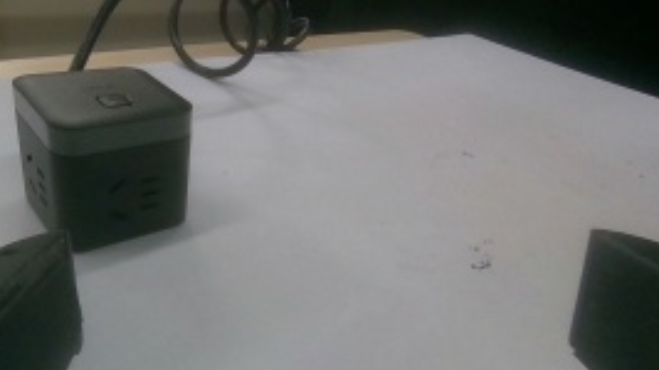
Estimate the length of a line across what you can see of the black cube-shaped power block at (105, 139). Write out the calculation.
Physical size: about 7.7 cm
Opposite edges: (99, 69), (115, 241)
Size in pixels = sqrt((115 - 99)^2 + (241 - 69)^2) = 173 px
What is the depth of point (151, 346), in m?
0.18
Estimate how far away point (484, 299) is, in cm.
23.3
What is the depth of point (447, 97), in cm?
45.8
